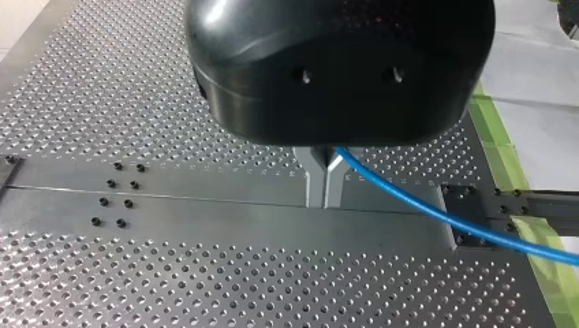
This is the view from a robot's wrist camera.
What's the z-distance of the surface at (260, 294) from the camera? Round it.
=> Roughly 47 centimetres
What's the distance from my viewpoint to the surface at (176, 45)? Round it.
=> Roughly 76 centimetres
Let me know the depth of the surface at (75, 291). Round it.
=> Roughly 45 centimetres
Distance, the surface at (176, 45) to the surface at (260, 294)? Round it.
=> Roughly 50 centimetres
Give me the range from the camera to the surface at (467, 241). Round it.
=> Roughly 53 centimetres
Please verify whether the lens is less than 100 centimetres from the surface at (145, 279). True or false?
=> True
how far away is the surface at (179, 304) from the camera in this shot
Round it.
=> Roughly 46 centimetres
